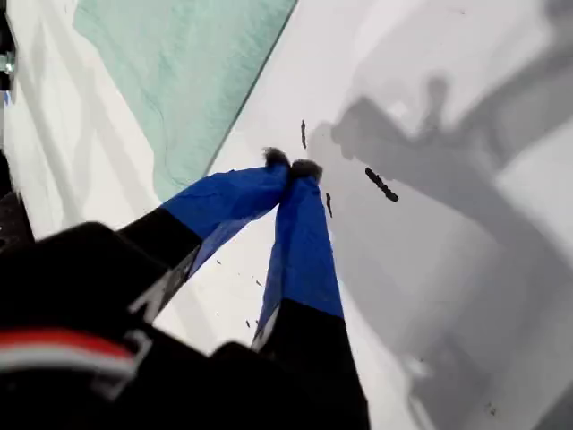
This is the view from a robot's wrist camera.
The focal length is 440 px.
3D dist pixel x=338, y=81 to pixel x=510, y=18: 6.6 centimetres
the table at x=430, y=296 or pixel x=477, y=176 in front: pixel x=477, y=176
